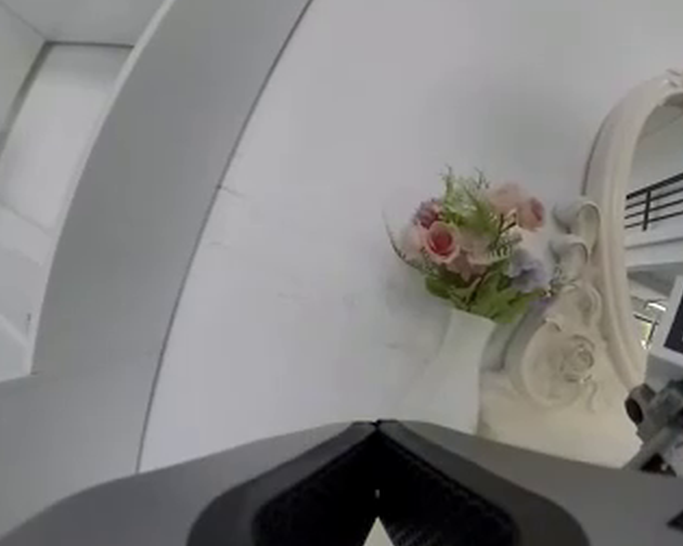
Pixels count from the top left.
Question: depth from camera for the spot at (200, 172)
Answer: That's 0.461 metres.

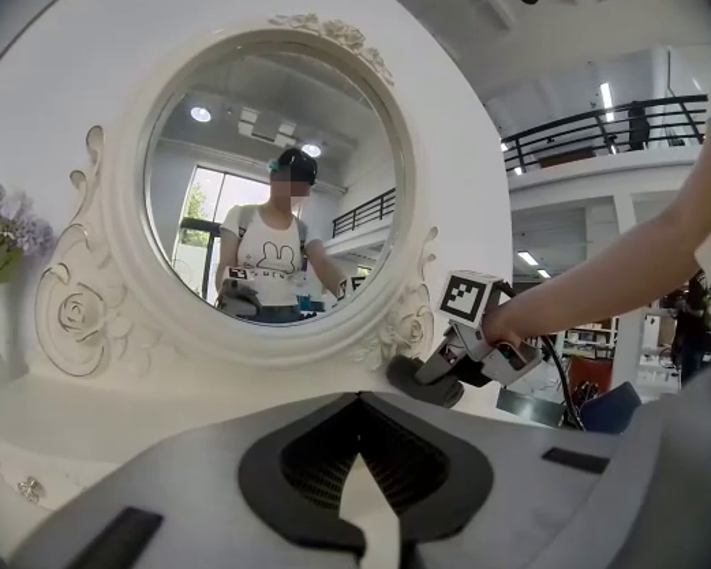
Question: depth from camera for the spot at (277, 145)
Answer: That's 0.313 metres.

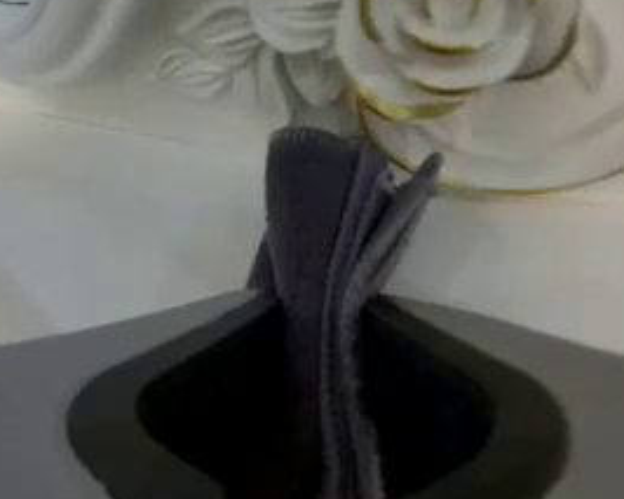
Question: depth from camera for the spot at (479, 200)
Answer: That's 0.140 metres.

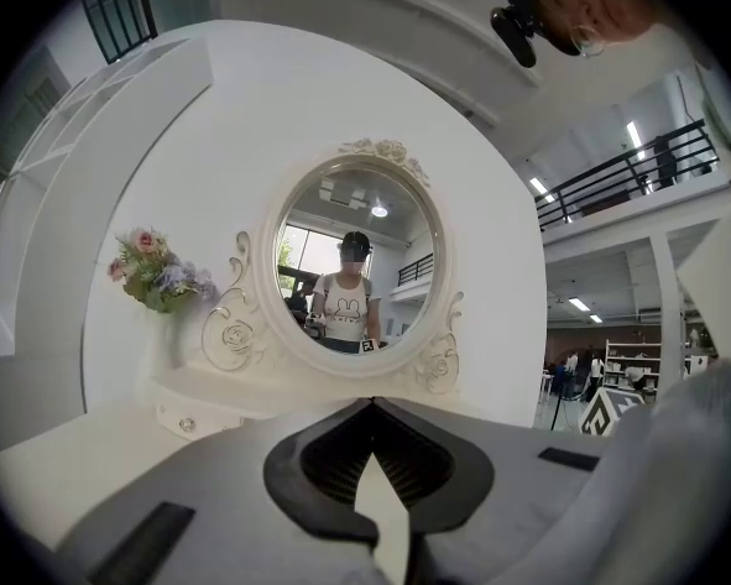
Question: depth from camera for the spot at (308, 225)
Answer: That's 0.480 metres.

